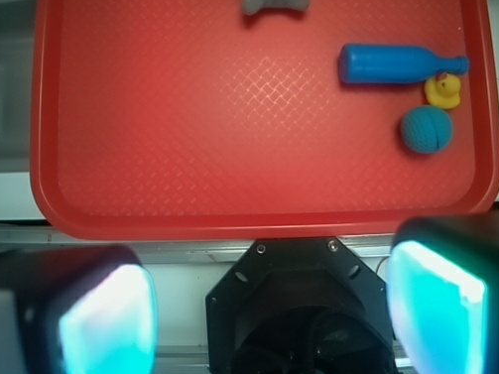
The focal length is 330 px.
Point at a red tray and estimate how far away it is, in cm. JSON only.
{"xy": [210, 125], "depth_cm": 29.3}
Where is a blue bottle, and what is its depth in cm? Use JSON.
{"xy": [393, 63], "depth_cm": 27.1}
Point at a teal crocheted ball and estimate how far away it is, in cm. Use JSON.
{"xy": [425, 127], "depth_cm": 25.8}
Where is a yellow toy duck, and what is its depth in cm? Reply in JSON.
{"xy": [444, 91], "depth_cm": 27.6}
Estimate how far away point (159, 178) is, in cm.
28.9
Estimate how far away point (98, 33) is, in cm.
29.4
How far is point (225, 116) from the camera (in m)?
0.293
